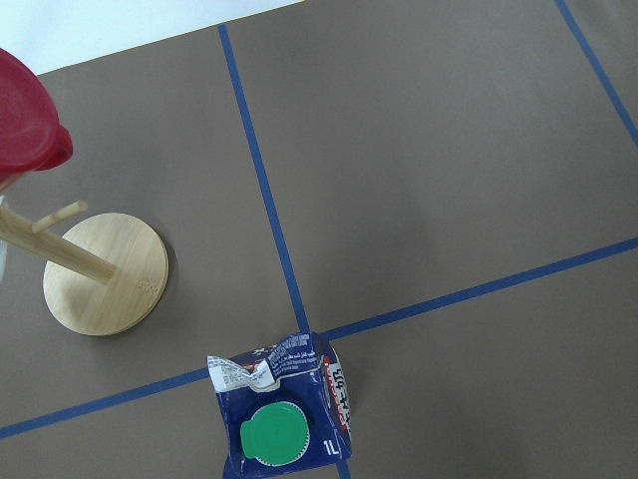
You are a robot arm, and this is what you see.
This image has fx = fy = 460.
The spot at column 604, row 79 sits fifty-two centimetres from the camera.
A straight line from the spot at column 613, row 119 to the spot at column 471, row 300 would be twenty-six centimetres long.
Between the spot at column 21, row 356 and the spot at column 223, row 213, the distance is twenty-five centimetres.
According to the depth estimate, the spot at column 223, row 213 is fifty centimetres from the camera.
